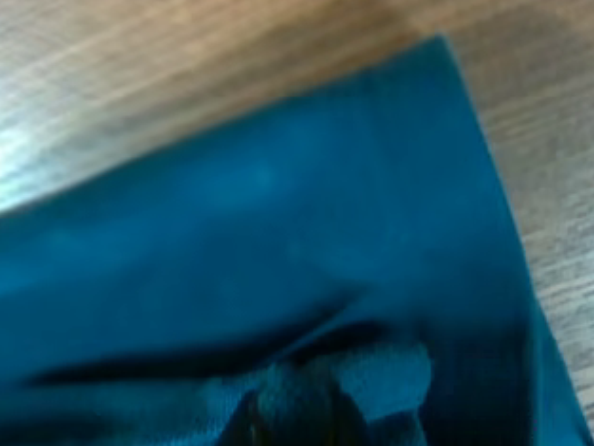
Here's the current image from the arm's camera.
Q: Determine the distance from the surface at x=509, y=88 to the surface at x=205, y=169. Measure in inches.
A: The distance separating the surface at x=509, y=88 and the surface at x=205, y=169 is roughly 3.1 inches.
Q: Can you measure the surface at x=496, y=253 to the surface at x=281, y=207, in inches?
A: The surface at x=496, y=253 and the surface at x=281, y=207 are 2.2 inches apart.
Q: What is the direct line distance between the surface at x=315, y=44 and the surface at x=183, y=194, in inches?
A: The actual distance between the surface at x=315, y=44 and the surface at x=183, y=194 is close to 2.0 inches.
Q: What's the depth to the surface at x=205, y=169, in inches?
A: Along the camera's viewing axis, the surface at x=205, y=169 is 6.2 inches out.
